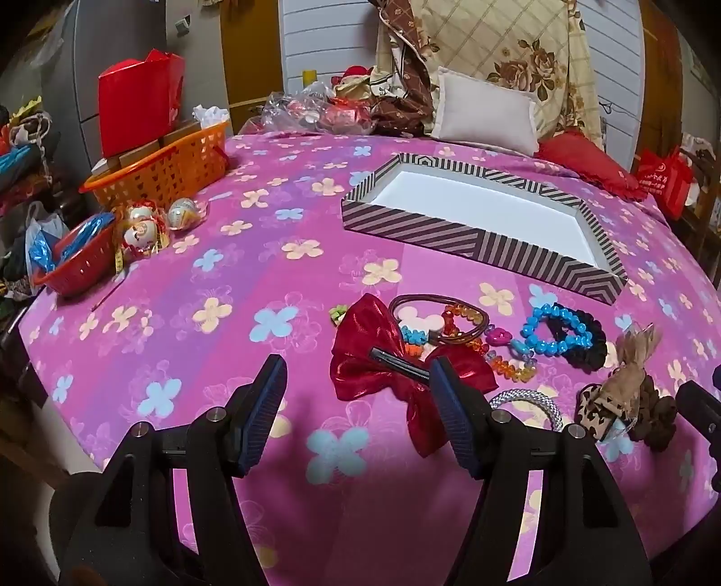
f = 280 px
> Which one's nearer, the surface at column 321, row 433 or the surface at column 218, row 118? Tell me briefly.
Going with the surface at column 321, row 433.
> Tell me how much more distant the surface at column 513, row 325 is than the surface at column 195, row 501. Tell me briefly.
Roughly 160 mm farther from the camera.
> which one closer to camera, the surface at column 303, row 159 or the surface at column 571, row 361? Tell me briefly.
The surface at column 571, row 361.
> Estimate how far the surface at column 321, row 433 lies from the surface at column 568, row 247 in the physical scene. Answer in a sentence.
That's roughly 358 mm.
